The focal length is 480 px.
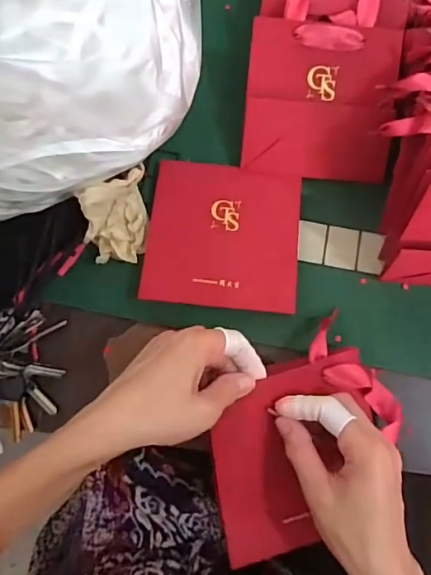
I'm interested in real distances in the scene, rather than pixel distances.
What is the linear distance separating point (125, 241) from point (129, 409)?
0.17 metres

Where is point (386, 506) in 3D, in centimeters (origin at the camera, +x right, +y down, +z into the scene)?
(11.4, 14.2, 33.5)

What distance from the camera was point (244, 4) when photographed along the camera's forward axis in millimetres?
495

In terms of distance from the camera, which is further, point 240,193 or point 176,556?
point 176,556

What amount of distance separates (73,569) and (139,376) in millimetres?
304

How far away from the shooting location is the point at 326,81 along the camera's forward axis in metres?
0.43

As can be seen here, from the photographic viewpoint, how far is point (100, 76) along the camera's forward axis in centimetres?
33.1

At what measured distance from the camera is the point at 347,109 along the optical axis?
428 mm

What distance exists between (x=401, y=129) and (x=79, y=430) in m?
0.32

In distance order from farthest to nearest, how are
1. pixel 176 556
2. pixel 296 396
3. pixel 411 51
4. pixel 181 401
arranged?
pixel 176 556, pixel 411 51, pixel 296 396, pixel 181 401

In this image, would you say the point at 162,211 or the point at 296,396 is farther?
the point at 162,211

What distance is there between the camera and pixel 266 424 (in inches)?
15.29

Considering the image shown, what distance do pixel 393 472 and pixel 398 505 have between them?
0.88 inches

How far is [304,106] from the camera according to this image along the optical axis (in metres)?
0.43

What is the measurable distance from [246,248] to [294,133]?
117 millimetres

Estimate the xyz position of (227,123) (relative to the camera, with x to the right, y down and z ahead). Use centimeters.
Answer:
(1.3, -17.2, 48.7)

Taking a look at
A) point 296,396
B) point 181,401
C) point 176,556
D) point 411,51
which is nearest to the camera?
point 181,401

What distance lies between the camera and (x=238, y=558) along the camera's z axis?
0.39m

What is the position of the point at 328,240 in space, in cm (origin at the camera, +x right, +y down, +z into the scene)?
(10.8, -4.7, 45.8)

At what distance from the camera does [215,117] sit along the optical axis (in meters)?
0.49

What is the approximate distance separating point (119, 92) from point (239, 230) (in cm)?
17.0

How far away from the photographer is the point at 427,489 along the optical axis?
2.374ft
